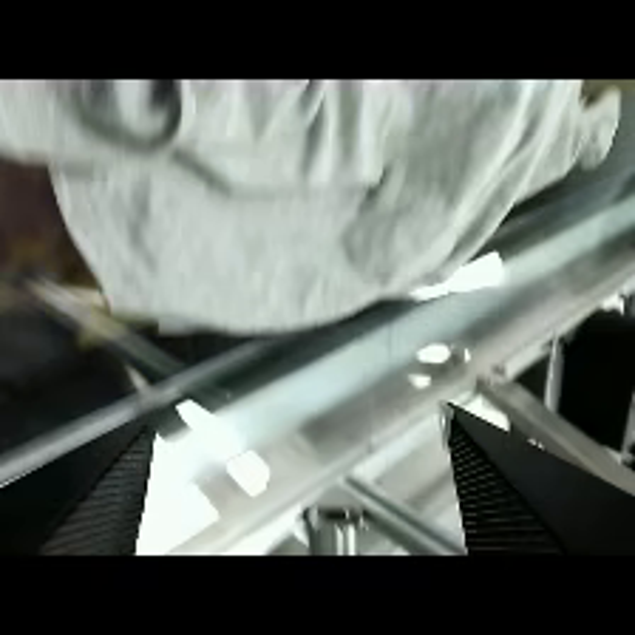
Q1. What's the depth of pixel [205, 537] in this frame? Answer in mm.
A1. approx. 432 mm

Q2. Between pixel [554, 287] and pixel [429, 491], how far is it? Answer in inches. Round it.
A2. approx. 9 in

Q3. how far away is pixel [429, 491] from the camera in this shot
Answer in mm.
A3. approx. 610 mm

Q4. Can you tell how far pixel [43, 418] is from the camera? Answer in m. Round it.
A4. approx. 0.35 m

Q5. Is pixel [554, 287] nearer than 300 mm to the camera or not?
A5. no

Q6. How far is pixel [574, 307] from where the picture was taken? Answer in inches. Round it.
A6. approx. 27 in

